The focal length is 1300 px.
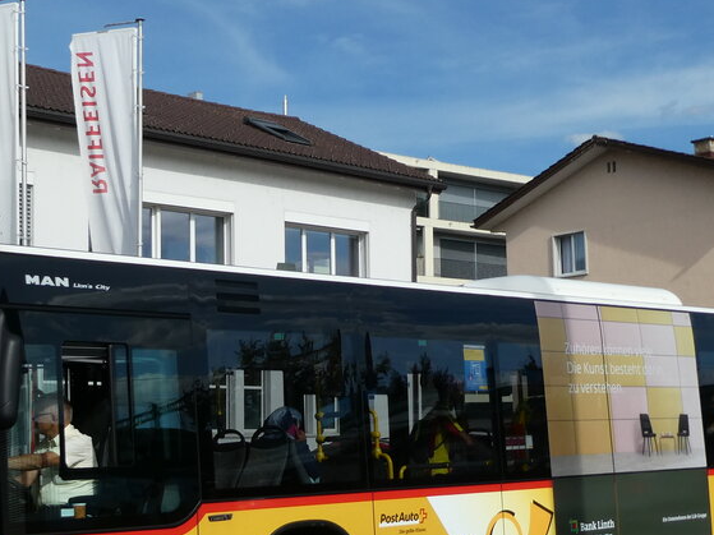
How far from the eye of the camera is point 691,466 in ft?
41.4

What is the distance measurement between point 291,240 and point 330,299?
1763 cm

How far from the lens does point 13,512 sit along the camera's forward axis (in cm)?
735

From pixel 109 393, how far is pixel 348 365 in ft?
7.03

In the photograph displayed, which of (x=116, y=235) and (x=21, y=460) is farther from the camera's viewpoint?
(x=116, y=235)

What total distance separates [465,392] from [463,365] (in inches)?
8.6

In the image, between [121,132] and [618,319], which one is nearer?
[618,319]

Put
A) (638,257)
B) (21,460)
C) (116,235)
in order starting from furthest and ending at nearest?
1. (638,257)
2. (116,235)
3. (21,460)

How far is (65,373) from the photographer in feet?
25.6

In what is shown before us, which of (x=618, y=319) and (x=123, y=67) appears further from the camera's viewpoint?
(x=123, y=67)

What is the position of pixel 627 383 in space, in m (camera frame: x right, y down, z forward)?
(2.49, 1.08, 12.08)

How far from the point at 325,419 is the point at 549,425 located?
105 inches

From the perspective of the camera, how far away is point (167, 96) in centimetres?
3079

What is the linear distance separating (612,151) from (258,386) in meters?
40.0

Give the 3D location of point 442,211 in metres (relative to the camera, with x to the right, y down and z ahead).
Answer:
(4.92, -3.22, 75.77)

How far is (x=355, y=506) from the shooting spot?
30.4ft

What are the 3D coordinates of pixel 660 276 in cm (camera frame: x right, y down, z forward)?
(1066, 34, 4635)

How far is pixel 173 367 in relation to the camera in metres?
8.41

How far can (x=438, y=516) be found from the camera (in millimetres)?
9886

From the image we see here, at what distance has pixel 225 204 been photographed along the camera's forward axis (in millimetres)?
25774

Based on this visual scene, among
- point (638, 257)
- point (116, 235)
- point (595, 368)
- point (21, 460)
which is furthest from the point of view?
point (638, 257)

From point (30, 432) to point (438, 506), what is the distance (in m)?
3.59

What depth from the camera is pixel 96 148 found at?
1731 cm
